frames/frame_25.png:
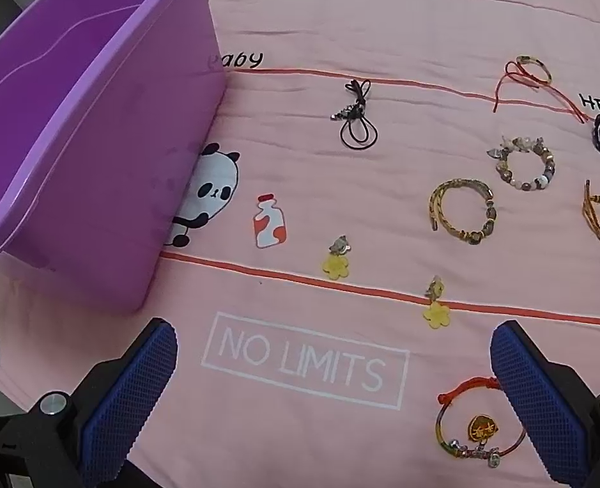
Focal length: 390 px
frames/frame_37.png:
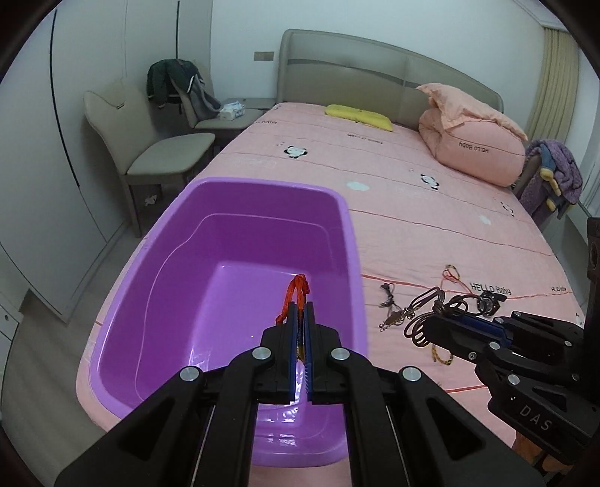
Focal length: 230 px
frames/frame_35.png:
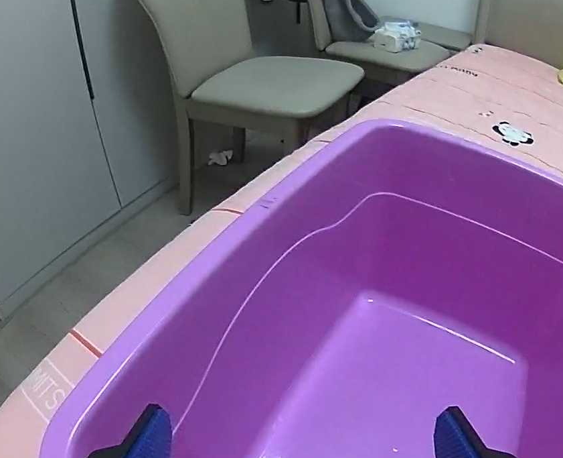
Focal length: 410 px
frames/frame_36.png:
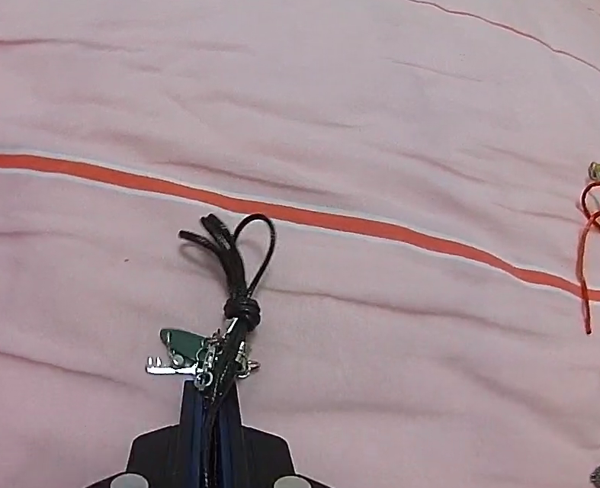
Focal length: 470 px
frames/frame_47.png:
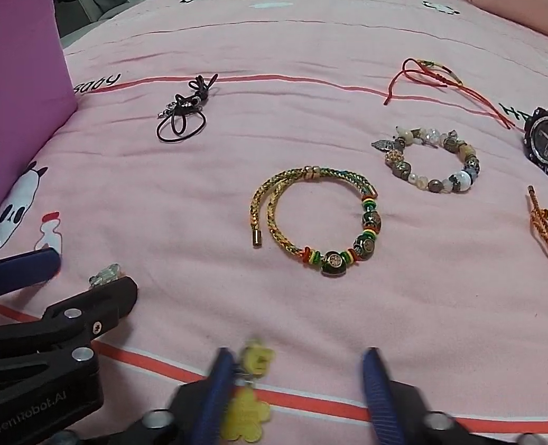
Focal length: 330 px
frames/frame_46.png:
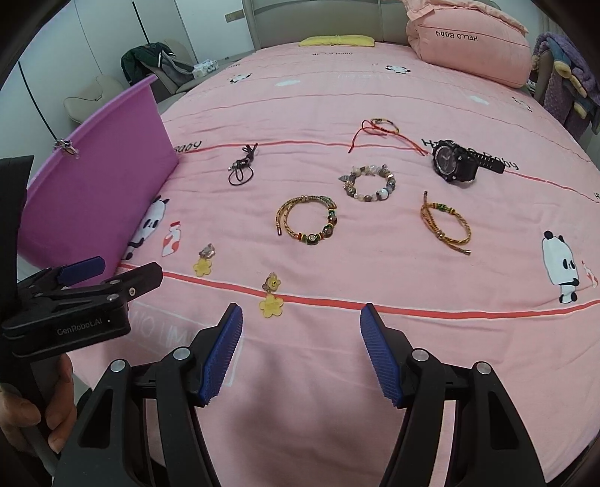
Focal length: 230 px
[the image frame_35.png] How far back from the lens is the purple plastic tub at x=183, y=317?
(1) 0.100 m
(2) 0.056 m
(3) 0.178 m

(3)

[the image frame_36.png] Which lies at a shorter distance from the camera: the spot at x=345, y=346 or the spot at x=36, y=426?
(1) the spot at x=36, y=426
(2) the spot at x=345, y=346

(1)

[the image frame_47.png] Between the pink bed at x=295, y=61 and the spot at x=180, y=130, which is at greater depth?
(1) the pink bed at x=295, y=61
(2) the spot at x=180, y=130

(1)

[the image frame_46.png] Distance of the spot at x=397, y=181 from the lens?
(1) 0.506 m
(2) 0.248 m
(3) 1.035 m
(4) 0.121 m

(2)

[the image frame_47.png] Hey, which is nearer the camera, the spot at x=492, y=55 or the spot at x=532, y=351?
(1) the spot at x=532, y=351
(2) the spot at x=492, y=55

(1)

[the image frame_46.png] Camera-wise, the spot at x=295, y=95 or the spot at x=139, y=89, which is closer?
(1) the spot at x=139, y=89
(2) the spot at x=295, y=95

(1)

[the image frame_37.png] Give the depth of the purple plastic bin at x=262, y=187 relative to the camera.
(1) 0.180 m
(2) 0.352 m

(2)

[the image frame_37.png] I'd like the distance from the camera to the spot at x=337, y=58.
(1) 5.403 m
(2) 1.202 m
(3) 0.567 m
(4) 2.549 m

(2)

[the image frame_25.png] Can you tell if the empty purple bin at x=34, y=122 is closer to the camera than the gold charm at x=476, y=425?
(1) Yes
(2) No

(2)

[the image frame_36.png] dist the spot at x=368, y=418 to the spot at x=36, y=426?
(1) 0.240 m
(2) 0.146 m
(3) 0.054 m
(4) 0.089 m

(4)

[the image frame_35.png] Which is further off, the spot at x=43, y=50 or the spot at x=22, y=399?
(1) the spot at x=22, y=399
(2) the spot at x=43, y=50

(2)

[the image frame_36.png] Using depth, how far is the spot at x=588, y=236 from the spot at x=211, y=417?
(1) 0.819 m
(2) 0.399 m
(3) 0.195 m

(3)

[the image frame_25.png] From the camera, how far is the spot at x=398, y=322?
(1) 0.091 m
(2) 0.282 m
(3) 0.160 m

(2)

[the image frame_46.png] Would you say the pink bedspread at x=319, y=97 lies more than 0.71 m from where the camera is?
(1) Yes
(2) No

(2)

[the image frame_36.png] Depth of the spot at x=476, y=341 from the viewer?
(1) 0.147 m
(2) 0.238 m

(1)

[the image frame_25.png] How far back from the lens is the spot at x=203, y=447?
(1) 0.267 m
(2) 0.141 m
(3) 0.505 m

(1)

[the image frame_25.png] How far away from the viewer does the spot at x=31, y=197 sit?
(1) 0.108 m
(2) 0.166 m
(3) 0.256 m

(2)

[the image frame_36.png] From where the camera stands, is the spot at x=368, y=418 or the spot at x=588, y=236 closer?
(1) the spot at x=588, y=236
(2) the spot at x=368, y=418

(2)

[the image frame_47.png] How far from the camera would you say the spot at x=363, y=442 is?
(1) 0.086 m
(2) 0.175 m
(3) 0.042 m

(1)

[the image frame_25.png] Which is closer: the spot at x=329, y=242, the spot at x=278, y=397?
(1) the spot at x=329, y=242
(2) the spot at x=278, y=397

(2)

